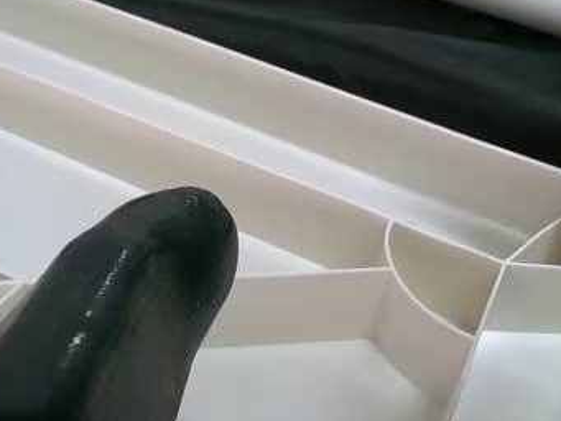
[INFO] the spot at pixel (523, 403) compared to the spot at pixel (2, 150), nearer: spot at pixel (523, 403)
[INFO] the spot at pixel (329, 122) compared to the spot at pixel (556, 341), nearer: spot at pixel (556, 341)
[INFO] the spot at pixel (292, 165) compared to the spot at pixel (102, 374), nearer: spot at pixel (102, 374)
[INFO] lens-to-spot at pixel (346, 360) distance (millimetres): 196
